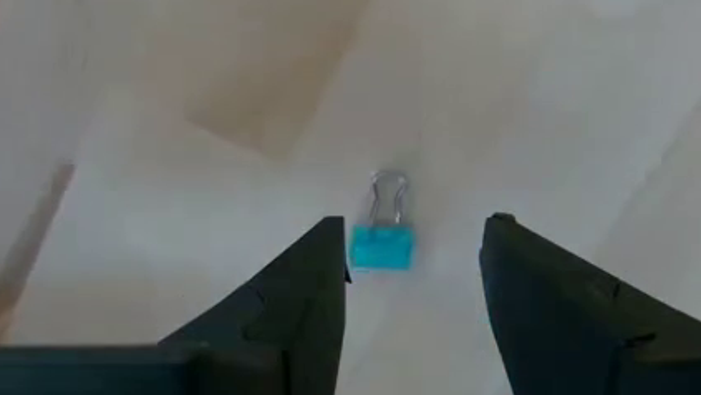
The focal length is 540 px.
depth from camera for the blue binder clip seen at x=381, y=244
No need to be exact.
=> It's roughly 139 millimeters from the lens.
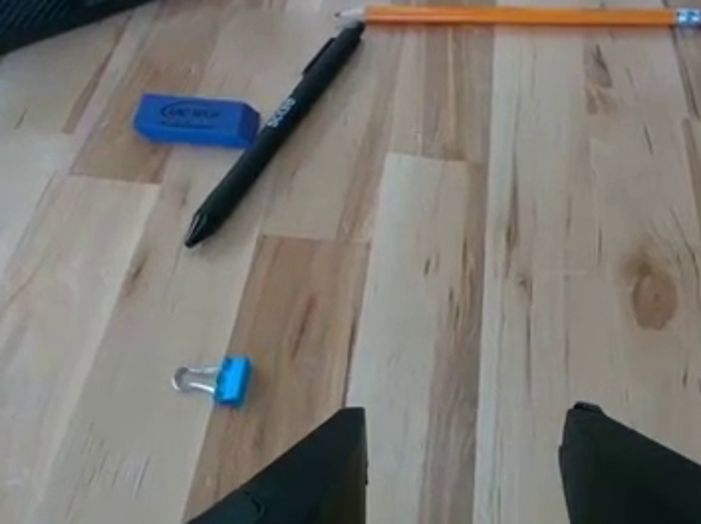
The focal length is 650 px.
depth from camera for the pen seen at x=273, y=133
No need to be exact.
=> It's roughly 262 millimeters from the lens.
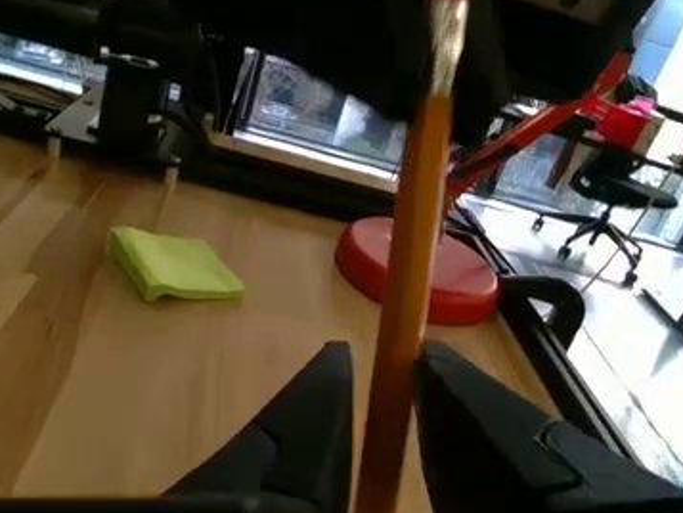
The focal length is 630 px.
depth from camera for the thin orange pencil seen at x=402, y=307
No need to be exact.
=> It's roughly 102 millimeters from the lens.
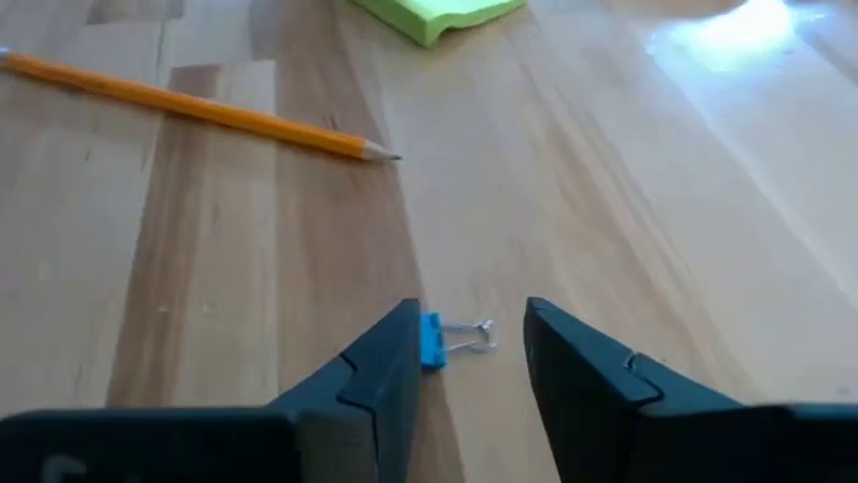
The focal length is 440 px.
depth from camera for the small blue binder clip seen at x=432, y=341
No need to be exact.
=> It's roughly 123 millimeters from the lens.
